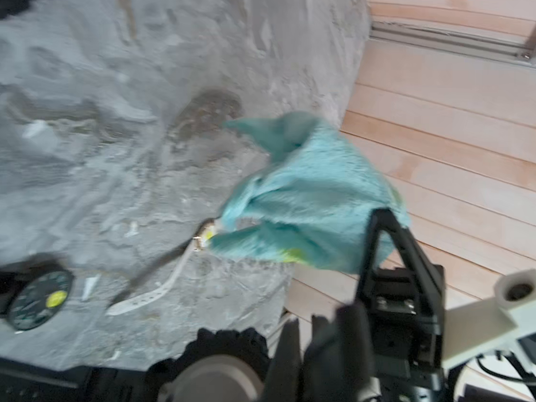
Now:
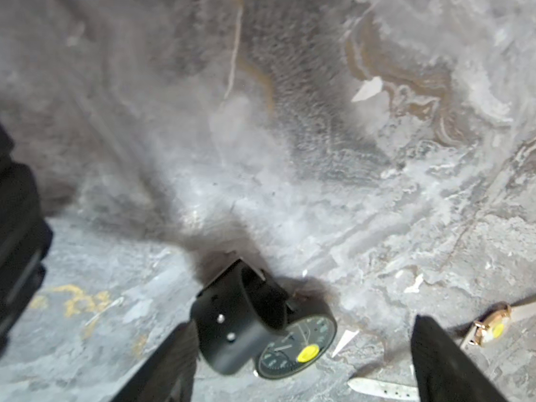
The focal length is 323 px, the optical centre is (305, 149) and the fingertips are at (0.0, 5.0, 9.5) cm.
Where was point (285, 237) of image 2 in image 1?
[3, 234]
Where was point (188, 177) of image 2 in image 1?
out of view
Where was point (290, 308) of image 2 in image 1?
[20, 280]
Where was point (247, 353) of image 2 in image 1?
out of view
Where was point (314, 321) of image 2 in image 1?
[49, 277]
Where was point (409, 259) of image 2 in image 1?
[119, 215]
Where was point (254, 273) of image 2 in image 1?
out of view
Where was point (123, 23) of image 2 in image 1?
out of view
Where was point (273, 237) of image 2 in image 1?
out of view
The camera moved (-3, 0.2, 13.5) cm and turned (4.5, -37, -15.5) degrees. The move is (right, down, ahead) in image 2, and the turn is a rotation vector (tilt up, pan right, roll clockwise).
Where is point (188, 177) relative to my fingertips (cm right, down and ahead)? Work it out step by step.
Same point in image 1: out of view, so can't triangulate
Depth by eye ≈ 10.2 cm
Right of the camera = (x - centre x) · depth / focal length = (188 - 305) · 10.2 / 323 = -3.7 cm
Down from the camera = (y - centre y) · depth / focal length = (177 - 149) · 10.2 / 323 = 0.9 cm
From the fingertips = (right, down, depth) - fingertips = (-3.7, 0.9, 10.2) - (0.0, 5.0, 9.5) = (-3.7, -4.1, 0.7) cm
Between the fingers? no
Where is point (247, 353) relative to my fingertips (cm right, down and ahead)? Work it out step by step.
Same point in image 1: out of view, so can't triangulate
Depth by eye ≈ 10.5 cm
Right of the camera ≈ -1.9 cm
Down from the camera ≈ 6.2 cm
From the fingertips = (right, down, depth) - fingertips = (-1.9, 6.2, 10.5) - (0.0, 5.0, 9.5) = (-1.9, 1.2, 1.0) cm
Between the fingers? maybe
